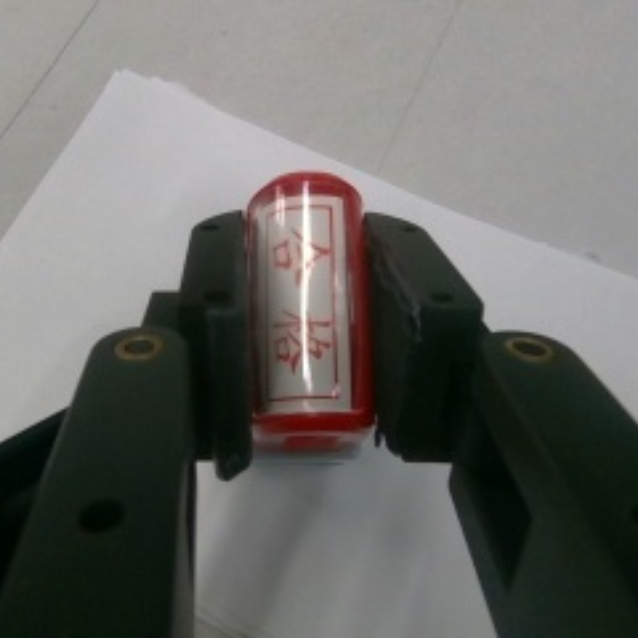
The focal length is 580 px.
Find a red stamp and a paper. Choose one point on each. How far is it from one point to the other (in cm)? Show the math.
Red stamp: pixel (304, 312), depth ≈ 10.2 cm
Paper: pixel (99, 240), depth ≈ 14.1 cm
Offset in the image plane ≈ 5.0 cm
Depth offset = 14.1 - 10.2 = 3.9 cm
Total distance = sqrt(offset in the image plane^2 + depth offset^2) = sqrt(5.0^2 + 3.9^2) = 6.3 cm
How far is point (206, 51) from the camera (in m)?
0.157
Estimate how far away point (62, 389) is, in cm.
13.0
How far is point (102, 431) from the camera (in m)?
0.064
